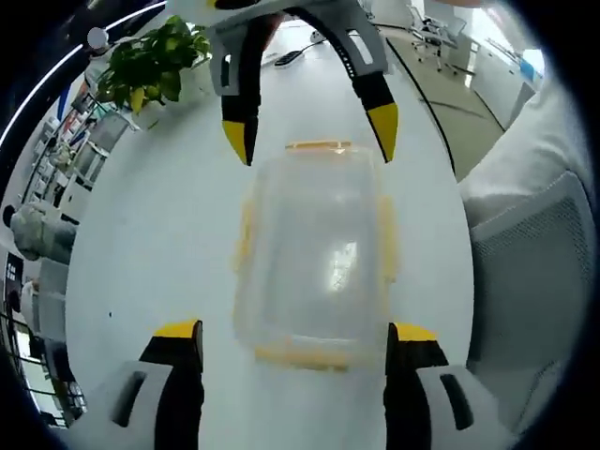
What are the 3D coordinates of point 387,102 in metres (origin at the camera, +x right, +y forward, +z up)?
(0.056, 0.097, 0.082)

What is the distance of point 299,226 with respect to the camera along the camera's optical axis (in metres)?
0.23

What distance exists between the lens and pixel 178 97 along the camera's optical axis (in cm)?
35.5

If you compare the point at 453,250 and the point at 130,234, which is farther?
the point at 130,234

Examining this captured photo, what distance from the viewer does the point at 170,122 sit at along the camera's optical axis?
0.46m

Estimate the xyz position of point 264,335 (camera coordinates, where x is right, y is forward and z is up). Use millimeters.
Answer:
(-37, 190, -111)

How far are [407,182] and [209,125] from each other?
15.99 inches

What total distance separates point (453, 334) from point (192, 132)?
1.919 feet

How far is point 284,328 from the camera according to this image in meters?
0.19

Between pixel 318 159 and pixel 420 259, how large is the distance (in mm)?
179

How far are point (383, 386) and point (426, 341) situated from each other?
13.2cm

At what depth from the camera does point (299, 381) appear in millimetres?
164

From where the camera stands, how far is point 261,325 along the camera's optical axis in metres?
0.19

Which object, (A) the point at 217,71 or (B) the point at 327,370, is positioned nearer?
(A) the point at 217,71

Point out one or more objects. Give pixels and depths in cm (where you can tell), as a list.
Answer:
- clear plastic food container (318, 258)
- white table (141, 244): 28.7 cm

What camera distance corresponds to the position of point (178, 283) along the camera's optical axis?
236 mm

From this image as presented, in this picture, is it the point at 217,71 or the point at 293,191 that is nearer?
the point at 217,71

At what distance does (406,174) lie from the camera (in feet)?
0.72
